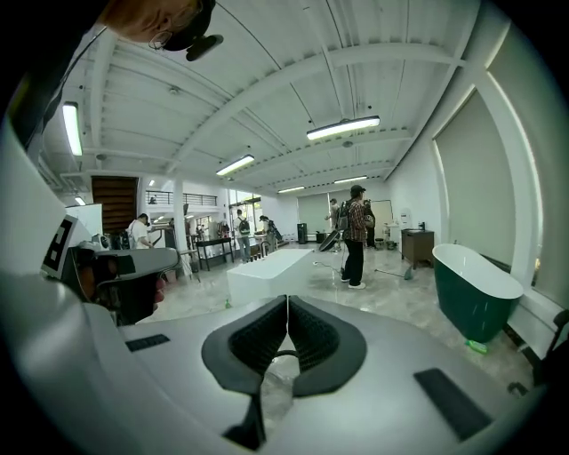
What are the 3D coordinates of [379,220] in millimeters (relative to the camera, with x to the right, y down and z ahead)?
(3894, -395, 5064)

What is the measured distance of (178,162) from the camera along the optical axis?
226.0 centimetres

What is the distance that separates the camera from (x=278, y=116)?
184.4 centimetres

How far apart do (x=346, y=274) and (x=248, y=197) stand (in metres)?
4.301

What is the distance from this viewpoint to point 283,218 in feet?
17.839

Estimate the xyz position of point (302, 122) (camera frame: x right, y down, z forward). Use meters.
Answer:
(0.273, -1.933, 2.018)

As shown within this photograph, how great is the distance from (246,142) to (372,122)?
2.353 m

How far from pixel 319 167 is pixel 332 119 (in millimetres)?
2287

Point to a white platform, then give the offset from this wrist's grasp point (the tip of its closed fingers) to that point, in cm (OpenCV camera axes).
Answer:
(267, 267), offset (-26.9, 45.2, 167.8)

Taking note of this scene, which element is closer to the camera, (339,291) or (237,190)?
(339,291)

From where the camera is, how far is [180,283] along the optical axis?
251.8 centimetres

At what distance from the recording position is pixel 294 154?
3017 millimetres

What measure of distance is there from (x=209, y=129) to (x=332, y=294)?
10.477ft

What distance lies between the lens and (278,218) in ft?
17.735

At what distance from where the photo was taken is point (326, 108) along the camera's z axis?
1682mm

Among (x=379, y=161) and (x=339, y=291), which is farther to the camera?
(x=379, y=161)

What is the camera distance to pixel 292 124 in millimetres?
2077

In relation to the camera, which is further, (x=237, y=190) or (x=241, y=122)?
(x=237, y=190)
